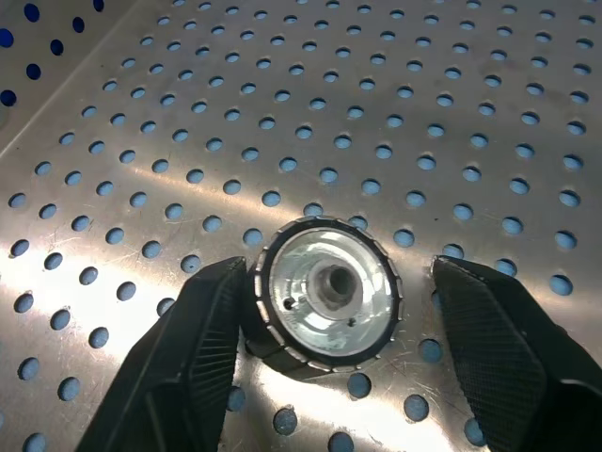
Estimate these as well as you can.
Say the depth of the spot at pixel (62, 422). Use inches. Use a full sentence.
The spot at pixel (62, 422) appears at a camera distance of 3.9 inches.
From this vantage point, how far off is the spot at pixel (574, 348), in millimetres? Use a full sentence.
Looking through the camera, the spot at pixel (574, 348) is about 62 millimetres away.
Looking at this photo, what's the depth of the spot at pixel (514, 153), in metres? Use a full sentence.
From the viewpoint of this photo, the spot at pixel (514, 153) is 0.133 metres away.
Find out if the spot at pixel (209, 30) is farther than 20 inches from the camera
No.
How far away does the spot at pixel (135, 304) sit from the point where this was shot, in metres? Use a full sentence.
From the lens, the spot at pixel (135, 304) is about 0.113 metres away.
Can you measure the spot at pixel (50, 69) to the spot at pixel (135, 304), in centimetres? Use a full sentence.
The spot at pixel (135, 304) lies at a distance from the spot at pixel (50, 69) of about 11.3 centimetres.
